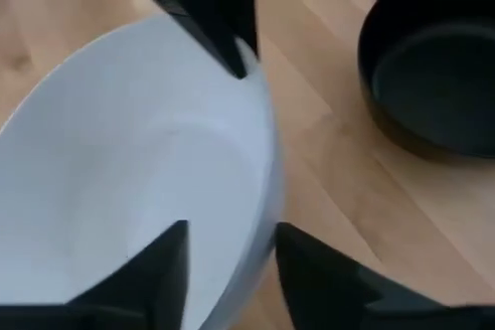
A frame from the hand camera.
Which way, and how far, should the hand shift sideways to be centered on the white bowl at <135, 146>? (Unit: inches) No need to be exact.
left: 2 in

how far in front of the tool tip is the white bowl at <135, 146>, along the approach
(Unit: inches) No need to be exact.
4 in

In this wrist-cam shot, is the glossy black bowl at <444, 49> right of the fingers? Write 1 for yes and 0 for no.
1

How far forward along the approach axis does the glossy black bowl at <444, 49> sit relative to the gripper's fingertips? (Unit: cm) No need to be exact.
20 cm

